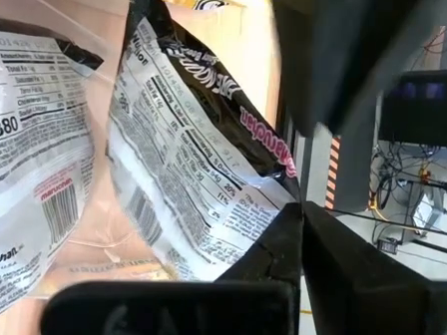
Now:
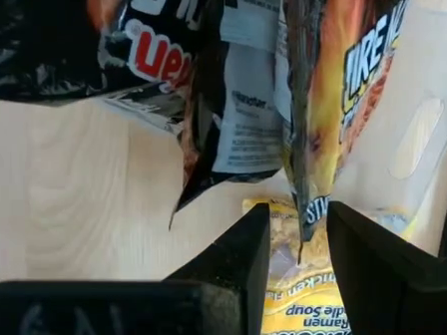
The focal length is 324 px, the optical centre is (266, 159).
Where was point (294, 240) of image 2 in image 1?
hidden
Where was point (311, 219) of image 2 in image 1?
moved
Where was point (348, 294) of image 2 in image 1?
on the gripper
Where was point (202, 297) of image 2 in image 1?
on the gripper
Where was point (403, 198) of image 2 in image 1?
hidden
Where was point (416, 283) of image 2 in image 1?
on the gripper
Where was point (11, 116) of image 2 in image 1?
out of view
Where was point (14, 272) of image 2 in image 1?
out of view
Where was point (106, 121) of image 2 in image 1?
out of view
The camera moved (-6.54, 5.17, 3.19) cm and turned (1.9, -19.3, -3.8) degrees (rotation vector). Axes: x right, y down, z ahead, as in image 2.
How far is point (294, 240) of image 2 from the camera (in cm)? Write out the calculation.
In image 1: hidden, so can't triangulate
Depth ≈ 20.9 cm
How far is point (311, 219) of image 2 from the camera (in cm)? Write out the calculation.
In image 1: it moved, so can't triangulate
Depth ≈ 11.8 cm
